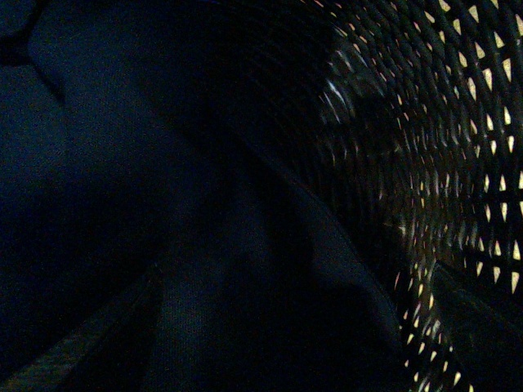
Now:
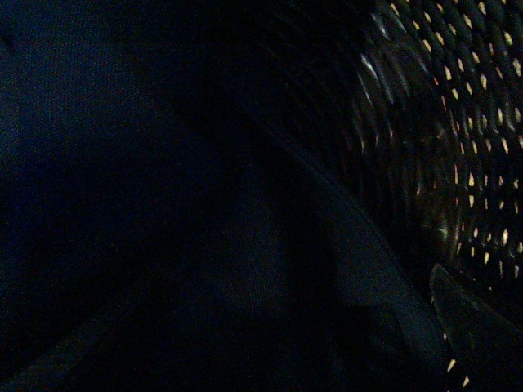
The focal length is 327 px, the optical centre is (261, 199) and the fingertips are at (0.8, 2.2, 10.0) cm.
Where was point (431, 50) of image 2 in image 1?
[386, 81]
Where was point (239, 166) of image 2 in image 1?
[232, 172]
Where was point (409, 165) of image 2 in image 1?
[373, 175]
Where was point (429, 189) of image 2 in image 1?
[389, 194]
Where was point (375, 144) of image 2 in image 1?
[344, 158]
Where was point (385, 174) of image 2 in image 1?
[353, 182]
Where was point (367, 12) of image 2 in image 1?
[334, 50]
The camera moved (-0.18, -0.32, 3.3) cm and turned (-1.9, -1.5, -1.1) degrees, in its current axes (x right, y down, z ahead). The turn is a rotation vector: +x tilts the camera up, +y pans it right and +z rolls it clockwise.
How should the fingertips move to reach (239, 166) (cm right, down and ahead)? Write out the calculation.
Same point in image 1: (232, 172)
Lens distortion: small
Without the rotation = (232, 172) rotated by (1.9, 1.5, 1.1) degrees = (241, 161)
Parallax in y = 161 - 166 = -5 px, too small to triangulate
Depth ~ 10.9 cm
Right of the camera = (x - centre x) * depth / focal length = (239 - 261) * 10.9 / 327 = -0.7 cm
Down from the camera = (y - centre y) * depth / focal length = (166 - 199) * 10.9 / 327 = -1.1 cm
From the fingertips = (right, down, depth) - fingertips = (-0.7, -1.1, 10.9) - (0.8, 2.2, 10.0) = (-1.5, -3.3, 0.9) cm
Between the fingers? no
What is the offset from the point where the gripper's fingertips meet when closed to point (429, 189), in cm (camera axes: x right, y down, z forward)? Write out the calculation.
Same point in image 1: (389, 194)
Lens distortion: small
Without the rotation = (389, 194) rotated by (1.9, 1.5, 1.1) degrees = (399, 186)
Parallax in x = 399 - 429 = -30 px
Pixels from centre = 399 - 261 = 138 px
Depth = (focal length * move right - pixels from centre * move ahead) / parallax = (327 * (-0.18) - 138 * 3.3) / (-30) = (-58.86 - 455.4) / (-30) = -514.26 / (-30) = 17.1 cm
Right of the camera = (x - centre x) * depth / focal length = (429 - 261) * 17.1 / 327 = 8.8 cm
Down from the camera = (y - centre y) * depth / focal length = (189 - 199) * 17.1 / 327 = -0.5 cm
From the fingertips = (right, down, depth) - fingertips = (8.8, -0.5, 17.1) - (0.8, 2.2, 10.0) = (8.0, -2.7, 7.1) cm
Between the fingers? no
